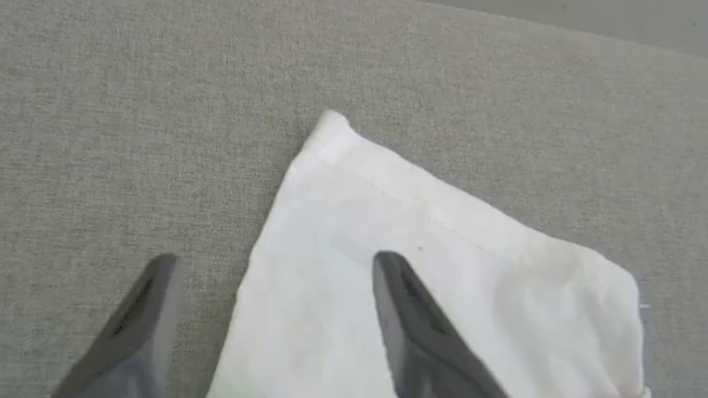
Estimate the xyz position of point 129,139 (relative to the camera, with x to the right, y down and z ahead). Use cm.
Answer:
(-7.5, -2.1, 15.8)

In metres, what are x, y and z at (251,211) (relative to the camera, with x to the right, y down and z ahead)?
(-0.034, 0.004, 0.165)

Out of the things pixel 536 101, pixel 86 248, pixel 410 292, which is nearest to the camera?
pixel 410 292

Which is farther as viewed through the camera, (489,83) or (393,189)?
(489,83)

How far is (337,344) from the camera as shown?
158mm

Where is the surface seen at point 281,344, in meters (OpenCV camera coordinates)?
(-0.023, 0.046, 0.152)

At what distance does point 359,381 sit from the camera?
15.6 cm

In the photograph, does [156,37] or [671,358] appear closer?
[156,37]

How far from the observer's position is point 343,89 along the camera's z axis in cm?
19.8

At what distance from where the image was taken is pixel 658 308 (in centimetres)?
21.6

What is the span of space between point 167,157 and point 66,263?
4.8cm

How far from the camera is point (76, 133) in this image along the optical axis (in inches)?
6.01

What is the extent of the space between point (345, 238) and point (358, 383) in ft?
0.157

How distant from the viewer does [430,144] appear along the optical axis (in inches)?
7.97

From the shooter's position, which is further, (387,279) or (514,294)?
(514,294)

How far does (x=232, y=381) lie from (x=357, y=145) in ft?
0.314

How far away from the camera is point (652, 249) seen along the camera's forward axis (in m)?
0.226

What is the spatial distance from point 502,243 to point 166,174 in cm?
12.5

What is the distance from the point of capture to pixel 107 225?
0.146 metres

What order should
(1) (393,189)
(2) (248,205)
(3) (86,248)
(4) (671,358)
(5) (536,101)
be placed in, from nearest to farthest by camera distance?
(3) (86,248)
(2) (248,205)
(1) (393,189)
(4) (671,358)
(5) (536,101)

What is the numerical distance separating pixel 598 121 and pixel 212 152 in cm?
17.4

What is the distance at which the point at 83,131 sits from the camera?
6.05 inches

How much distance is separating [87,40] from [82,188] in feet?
0.192
